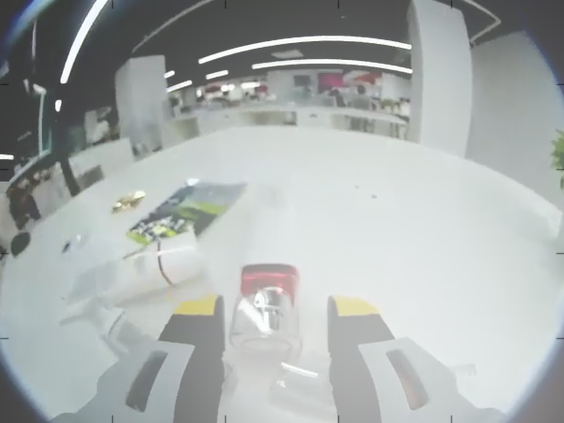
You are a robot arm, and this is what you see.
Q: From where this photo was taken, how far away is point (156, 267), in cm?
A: ~13.3 centimetres
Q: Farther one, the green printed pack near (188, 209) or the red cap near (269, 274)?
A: The green printed pack
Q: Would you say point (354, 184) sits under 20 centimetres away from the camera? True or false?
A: False
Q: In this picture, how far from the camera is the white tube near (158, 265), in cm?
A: ~13.5 centimetres
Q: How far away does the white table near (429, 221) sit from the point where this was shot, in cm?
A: ~21.9 centimetres
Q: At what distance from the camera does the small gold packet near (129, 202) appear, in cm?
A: ~28.8 centimetres
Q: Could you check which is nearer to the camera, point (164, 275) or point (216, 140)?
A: Point (164, 275)
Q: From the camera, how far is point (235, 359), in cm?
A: ~10.1 centimetres
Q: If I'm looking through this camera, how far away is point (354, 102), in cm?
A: ~336.4 centimetres
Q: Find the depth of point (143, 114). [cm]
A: ~294.7 centimetres
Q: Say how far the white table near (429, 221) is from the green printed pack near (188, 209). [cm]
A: ~33.9 centimetres
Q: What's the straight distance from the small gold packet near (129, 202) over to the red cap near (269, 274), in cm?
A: ~32.8 centimetres
